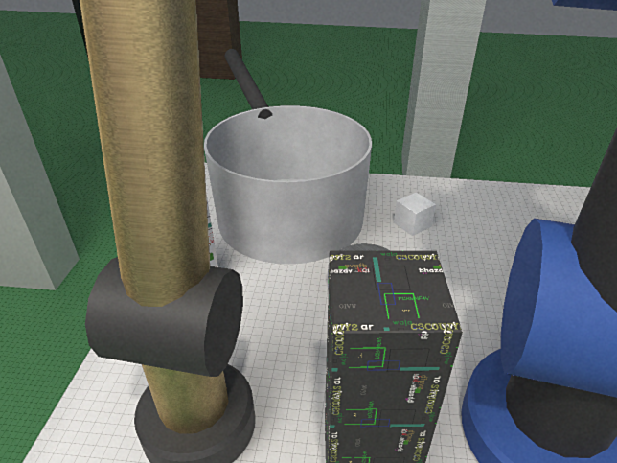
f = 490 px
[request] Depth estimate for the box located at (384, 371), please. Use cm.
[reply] 26.8cm
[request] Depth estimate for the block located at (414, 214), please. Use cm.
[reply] 61.3cm
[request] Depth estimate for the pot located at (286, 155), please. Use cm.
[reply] 71.6cm
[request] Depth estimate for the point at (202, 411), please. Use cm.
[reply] 36.4cm
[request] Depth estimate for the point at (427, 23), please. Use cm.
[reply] 186.8cm
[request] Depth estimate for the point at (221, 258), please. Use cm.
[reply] 59.7cm
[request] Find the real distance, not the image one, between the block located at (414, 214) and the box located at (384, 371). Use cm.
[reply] 37.0cm
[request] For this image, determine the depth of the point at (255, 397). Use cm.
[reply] 44.1cm
